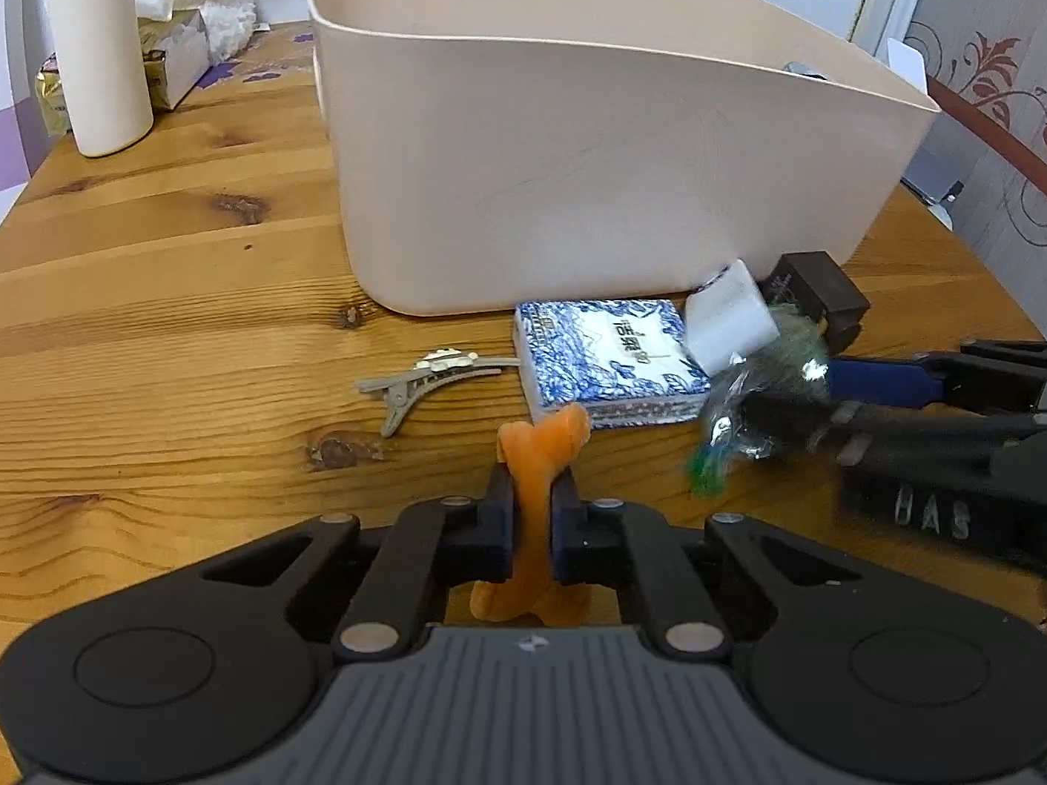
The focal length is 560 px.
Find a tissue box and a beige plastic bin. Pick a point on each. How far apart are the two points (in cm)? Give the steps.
Tissue box: at (621, 359), depth ≈ 19.0 cm
Beige plastic bin: at (542, 125), depth ≈ 15.1 cm
Gap across the image ≈ 7.4 cm
Depth gap = 19.0 - 15.1 = 3.9 cm
Straight-line distance = sqrt(gap across the image^2 + depth gap^2) = sqrt(7.4^2 + 3.9^2) = 8.4 cm
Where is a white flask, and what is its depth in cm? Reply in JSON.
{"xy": [93, 102], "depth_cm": 25.3}
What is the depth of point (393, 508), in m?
0.16
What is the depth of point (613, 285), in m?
0.22
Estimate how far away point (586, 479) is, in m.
0.18
